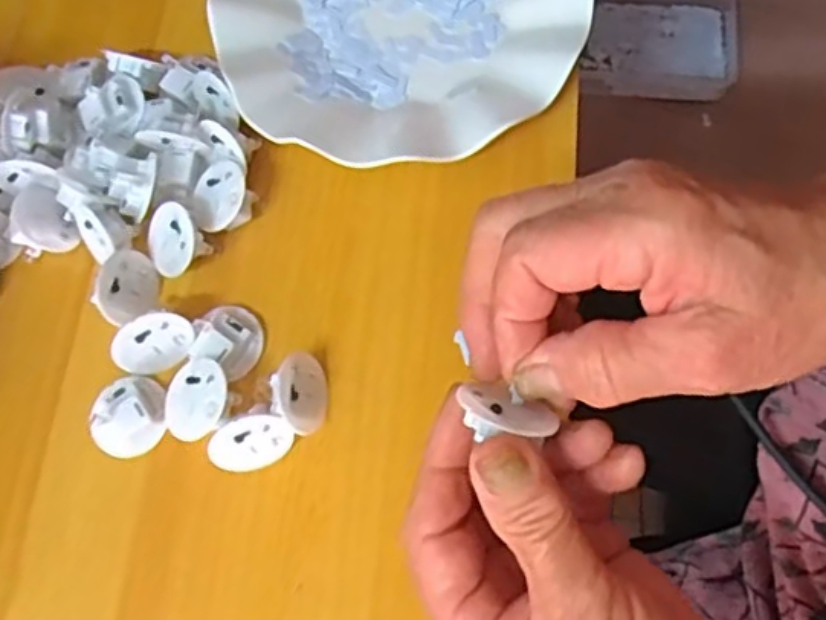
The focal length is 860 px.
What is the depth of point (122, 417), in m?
0.355
